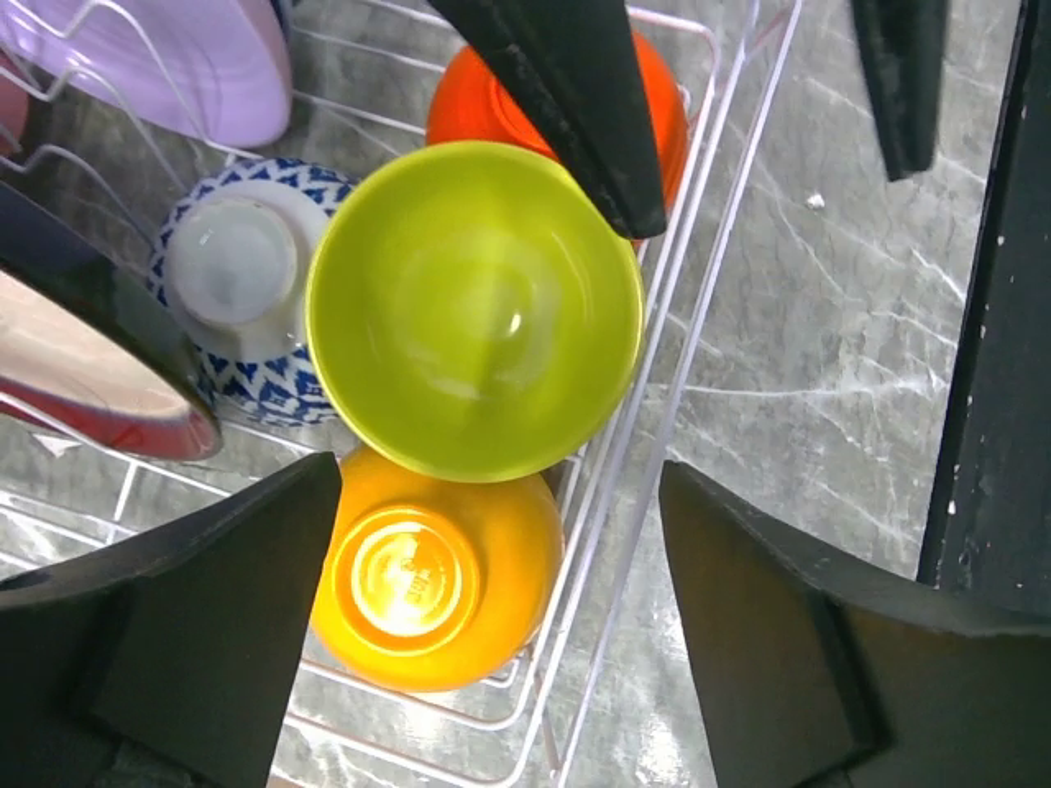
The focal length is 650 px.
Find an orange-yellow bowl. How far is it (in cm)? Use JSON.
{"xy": [439, 573], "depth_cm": 22.0}
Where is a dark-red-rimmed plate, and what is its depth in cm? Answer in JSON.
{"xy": [92, 353], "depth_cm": 21.6}
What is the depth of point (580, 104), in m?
0.094
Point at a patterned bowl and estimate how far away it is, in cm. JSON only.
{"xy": [235, 242], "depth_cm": 23.3}
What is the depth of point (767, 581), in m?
0.086
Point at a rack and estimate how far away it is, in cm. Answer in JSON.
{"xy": [388, 734], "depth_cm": 30.4}
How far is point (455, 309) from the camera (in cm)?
23.6
